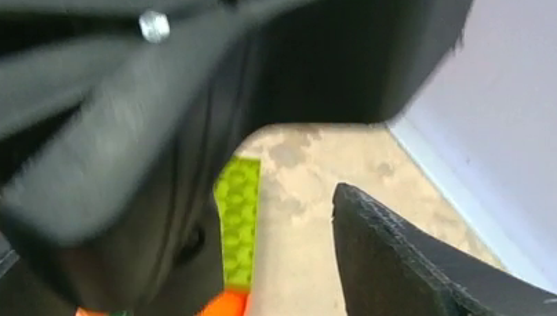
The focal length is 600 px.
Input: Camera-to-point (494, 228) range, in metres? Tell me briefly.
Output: Along the camera's viewing axis, point (494, 228) is 0.449 m out.
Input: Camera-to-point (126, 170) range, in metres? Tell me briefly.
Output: Along the camera's viewing axis, point (126, 170) is 0.064 m out.
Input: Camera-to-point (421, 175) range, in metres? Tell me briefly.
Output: Along the camera's viewing axis, point (421, 175) is 0.467 m out.
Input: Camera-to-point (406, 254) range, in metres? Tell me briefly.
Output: Along the camera's viewing axis, point (406, 254) is 0.100 m out.
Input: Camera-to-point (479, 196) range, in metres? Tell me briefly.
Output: Along the camera's viewing axis, point (479, 196) is 0.462 m out.
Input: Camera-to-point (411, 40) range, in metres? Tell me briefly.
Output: Along the camera's viewing axis, point (411, 40) is 0.087 m out.
